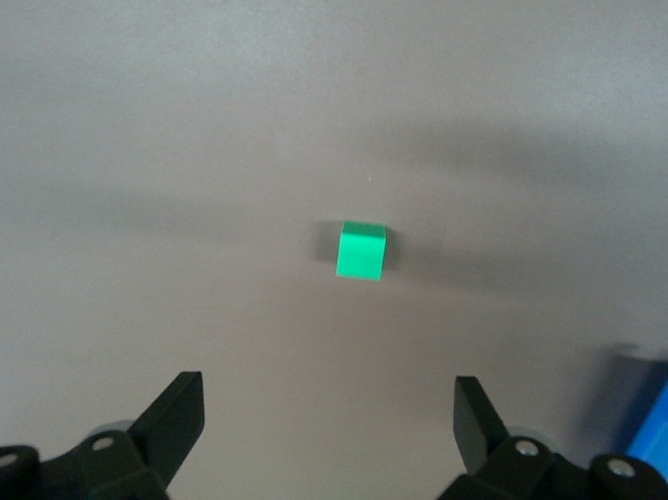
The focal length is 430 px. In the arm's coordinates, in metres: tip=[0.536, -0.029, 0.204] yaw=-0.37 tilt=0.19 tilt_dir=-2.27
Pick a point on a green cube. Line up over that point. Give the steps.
Green cube: pixel (361, 251)
Going straight down, the gripper lands at: (356, 264)
Gap right in the picture ≈ 0.004 m
Gap up in the picture ≈ 0.010 m
Picture right, in the arm's axes = (cos(yaw), sin(yaw)) = (cos(-0.37), sin(-0.37)) = (0.932, -0.362)
Picture up, in the arm's axes = (-sin(yaw), cos(yaw)) = (0.362, 0.932)
Move = gap right * picture right + gap up * picture up = 0.004 * (0.932, -0.362) + 0.010 * (0.362, 0.932) = (0.007, 0.008) m
Goal = tip + move = (0.536, -0.029) + (0.007, 0.008) = (0.543, -0.021) m
Length of the move = sqrt(0.007^2 + 0.008^2) = 0.011 m
Lined up already (within 0.02 m)? 0.011 < 0.02, so yes
